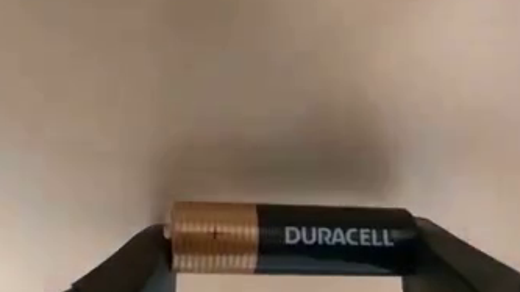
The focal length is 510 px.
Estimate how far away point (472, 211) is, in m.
0.123
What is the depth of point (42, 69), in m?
0.084
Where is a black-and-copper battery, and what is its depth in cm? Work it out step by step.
Position in the image: (230, 236)
Edges: (167, 236), (417, 241)
Size in the image = sqrt((417 - 167)**2 + (241 - 236)**2) = 250 px
Real size ~ 4.7 cm
Depth = focal length * real size / size in the image = 510 * 4.7 / 250 = 9.6 cm
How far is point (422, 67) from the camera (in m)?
0.097
